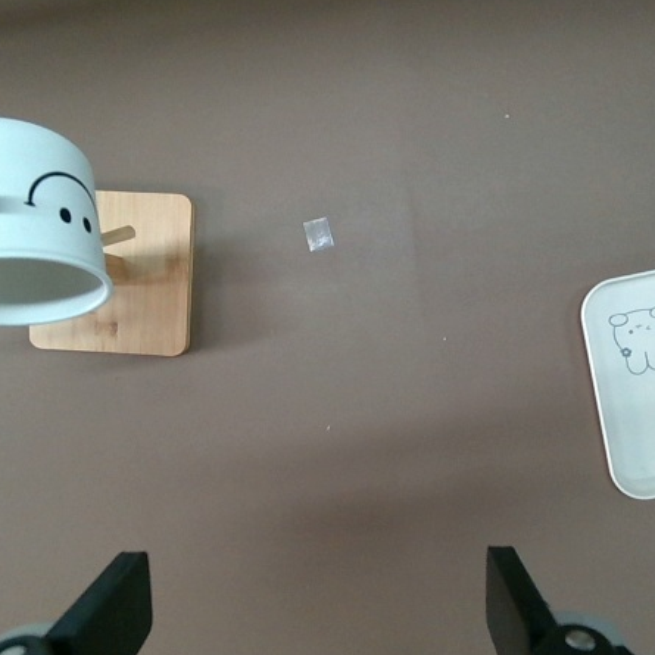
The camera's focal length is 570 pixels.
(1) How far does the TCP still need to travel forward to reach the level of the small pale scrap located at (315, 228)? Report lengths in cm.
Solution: 41.3 centimeters
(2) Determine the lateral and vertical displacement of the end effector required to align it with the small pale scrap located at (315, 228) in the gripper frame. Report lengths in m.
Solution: left: 0.032 meters, then up: 0.142 meters
